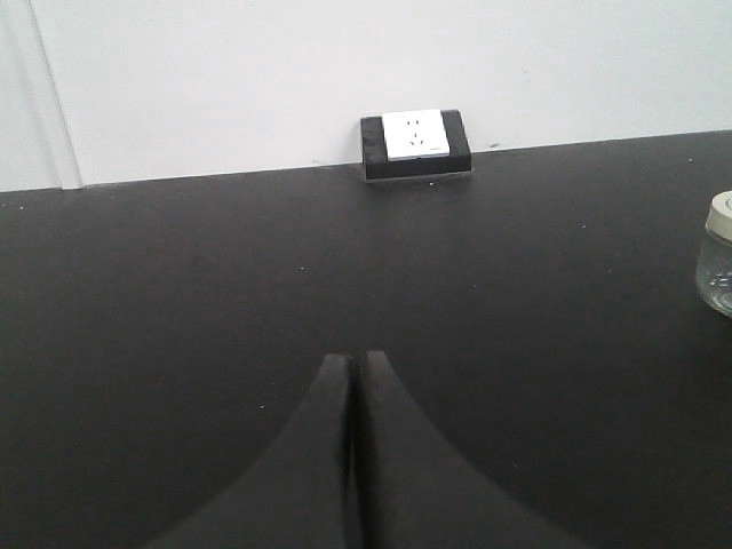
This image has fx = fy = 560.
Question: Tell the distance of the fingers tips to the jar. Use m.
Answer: About 0.395 m.

